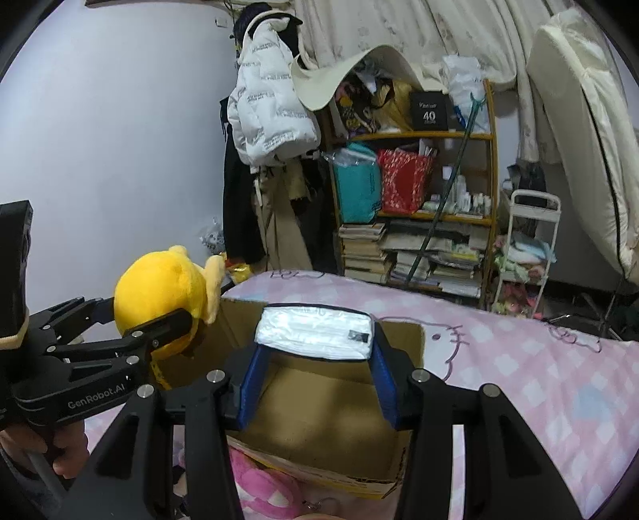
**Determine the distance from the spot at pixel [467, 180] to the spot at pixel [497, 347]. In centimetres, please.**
Somewhere around 90.7 cm.

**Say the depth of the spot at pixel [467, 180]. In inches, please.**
About 36.1 in from the camera.

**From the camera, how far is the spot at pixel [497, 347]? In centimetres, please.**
28.2 cm.

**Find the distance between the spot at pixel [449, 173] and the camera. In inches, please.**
Roughly 32.9 in from the viewpoint.

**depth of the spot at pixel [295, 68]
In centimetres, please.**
The spot at pixel [295, 68] sits about 78.5 cm away.

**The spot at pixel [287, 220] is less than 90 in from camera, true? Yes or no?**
yes

